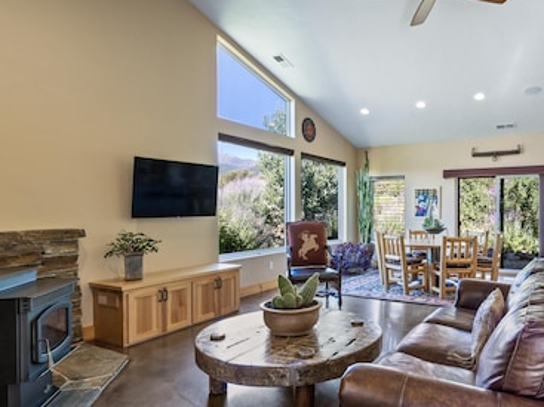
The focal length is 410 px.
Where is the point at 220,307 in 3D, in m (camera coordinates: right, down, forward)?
(-0.55, 1.21, 4.86)

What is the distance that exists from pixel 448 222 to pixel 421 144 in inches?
67.7

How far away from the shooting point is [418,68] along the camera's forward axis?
5.53 m

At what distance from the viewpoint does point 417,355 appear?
2.12 metres

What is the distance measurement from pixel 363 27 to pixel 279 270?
3.89 m

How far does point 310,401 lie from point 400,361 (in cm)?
75

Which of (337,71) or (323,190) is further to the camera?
(323,190)

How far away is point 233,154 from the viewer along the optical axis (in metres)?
6.02

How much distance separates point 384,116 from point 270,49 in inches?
99.1

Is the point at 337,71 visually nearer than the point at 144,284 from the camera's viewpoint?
No

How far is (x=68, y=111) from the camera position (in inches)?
165

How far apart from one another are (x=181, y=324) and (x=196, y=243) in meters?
1.13

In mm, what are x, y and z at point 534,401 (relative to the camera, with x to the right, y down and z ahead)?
(858, 653, 1179)

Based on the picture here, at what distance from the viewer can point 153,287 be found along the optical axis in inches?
166

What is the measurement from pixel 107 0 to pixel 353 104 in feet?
12.8

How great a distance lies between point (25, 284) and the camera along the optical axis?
9.48 feet

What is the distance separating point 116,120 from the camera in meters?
4.51

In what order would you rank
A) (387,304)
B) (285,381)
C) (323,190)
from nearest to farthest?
(285,381), (387,304), (323,190)

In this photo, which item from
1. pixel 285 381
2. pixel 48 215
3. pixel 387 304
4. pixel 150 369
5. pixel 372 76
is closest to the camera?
pixel 285 381

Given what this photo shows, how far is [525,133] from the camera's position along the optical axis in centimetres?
675

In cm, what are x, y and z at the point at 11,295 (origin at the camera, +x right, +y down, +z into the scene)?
(-141, 52, 255)

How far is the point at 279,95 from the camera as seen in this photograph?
685 cm

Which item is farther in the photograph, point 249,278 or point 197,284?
point 249,278
